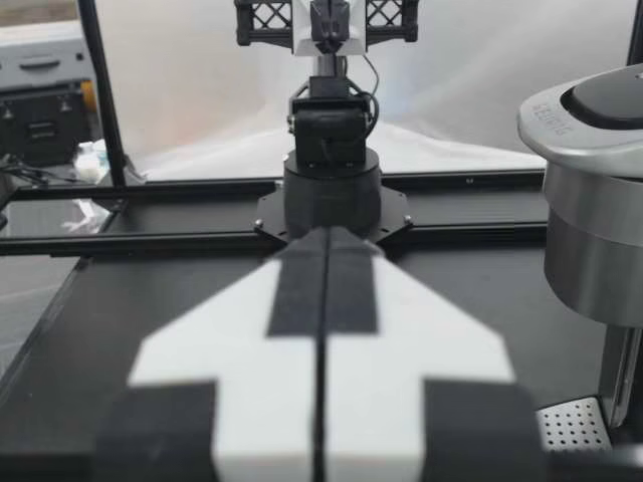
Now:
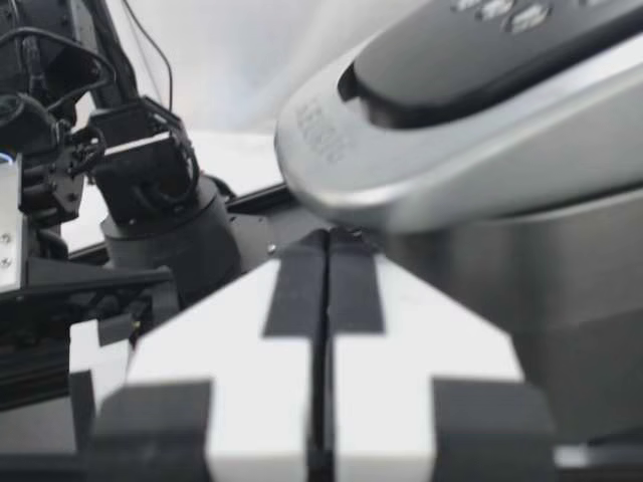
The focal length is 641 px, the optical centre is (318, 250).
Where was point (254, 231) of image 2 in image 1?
[394, 201]
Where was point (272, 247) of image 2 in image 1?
[408, 217]
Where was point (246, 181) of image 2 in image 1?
[390, 163]
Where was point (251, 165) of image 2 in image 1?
[396, 152]
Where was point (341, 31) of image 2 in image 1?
[506, 61]
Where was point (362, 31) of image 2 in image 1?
[524, 65]
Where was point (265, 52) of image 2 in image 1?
[437, 62]
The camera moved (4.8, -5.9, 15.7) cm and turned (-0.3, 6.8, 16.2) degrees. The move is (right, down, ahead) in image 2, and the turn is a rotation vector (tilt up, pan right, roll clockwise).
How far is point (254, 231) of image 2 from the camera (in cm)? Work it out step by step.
Same point in image 1: (394, 201)
Lens distortion: small
With the camera's turn undone = (394, 201) rotated by (0.3, -6.8, -16.2) degrees = (302, 189)
Disparity in x = 302 - 254 = 48 px
Pixels from centre = 302 - 318 = -16 px
Depth = (focal length · move right - pixels from centre · move ahead) / disparity = (641 · 4.8 - (-16) · 15.7) / 48 = (3076.8 - (-251.2)) / 48 = 3328 / 48 = 69.3 cm
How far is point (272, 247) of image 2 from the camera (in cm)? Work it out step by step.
Same point in image 1: (408, 217)
Lens distortion: small
With the camera's turn undone = (408, 217) rotated by (0.3, -6.8, -16.2) degrees = (319, 201)
Disparity in x = 319 - 272 = 47 px
Pixels from centre = 319 - 318 = 1 px
Depth = (focal length · move right - pixels from centre · move ahead) / disparity = (641 · 4.8 - 1 · 15.7) / 47 = (3076.8 - 15.7) / 47 = 3061.1 / 47 = 65.1 cm
